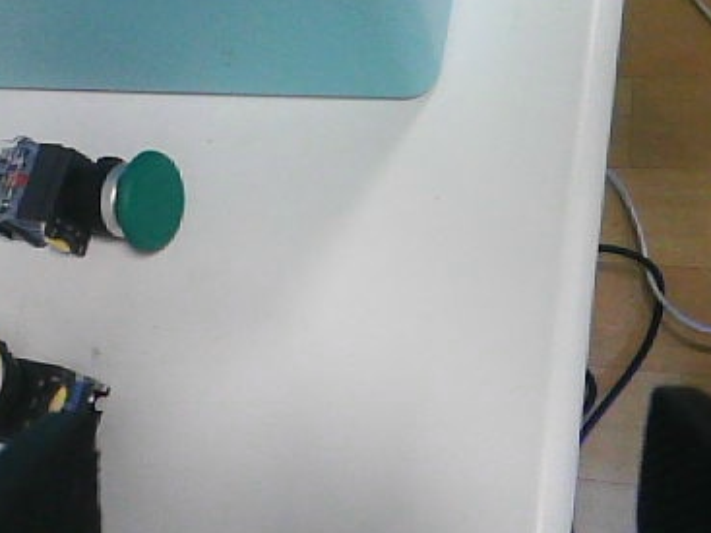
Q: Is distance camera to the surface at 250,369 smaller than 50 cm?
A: Yes.
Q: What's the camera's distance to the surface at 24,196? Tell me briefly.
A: It's about 36.4 cm away.
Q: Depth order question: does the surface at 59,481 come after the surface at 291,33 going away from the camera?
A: No.
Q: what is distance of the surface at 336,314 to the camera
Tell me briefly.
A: I'd say 34.2 cm.
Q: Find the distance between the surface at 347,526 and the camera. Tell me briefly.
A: 31.7 cm or so.
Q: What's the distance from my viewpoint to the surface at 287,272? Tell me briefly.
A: Maybe 35.3 cm.
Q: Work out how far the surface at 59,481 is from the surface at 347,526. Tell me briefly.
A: 22.9 cm
